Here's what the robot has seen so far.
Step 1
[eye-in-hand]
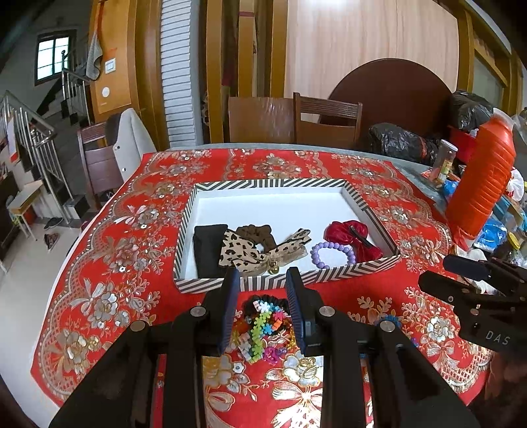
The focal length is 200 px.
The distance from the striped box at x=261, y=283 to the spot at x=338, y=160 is 20 inches.
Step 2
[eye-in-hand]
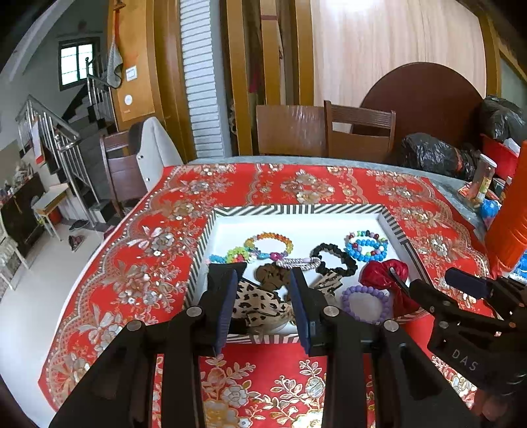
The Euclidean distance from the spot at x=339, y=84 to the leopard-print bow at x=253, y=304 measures 47 inches.
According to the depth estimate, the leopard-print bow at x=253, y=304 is 8 inches from the camera.
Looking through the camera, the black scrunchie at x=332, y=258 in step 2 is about 12 inches away.
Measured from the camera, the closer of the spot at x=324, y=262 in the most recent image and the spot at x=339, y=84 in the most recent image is the spot at x=324, y=262 in the most recent image.
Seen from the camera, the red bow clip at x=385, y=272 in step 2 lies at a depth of 10 inches.
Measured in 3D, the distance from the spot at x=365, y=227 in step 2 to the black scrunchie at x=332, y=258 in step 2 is 4 inches.
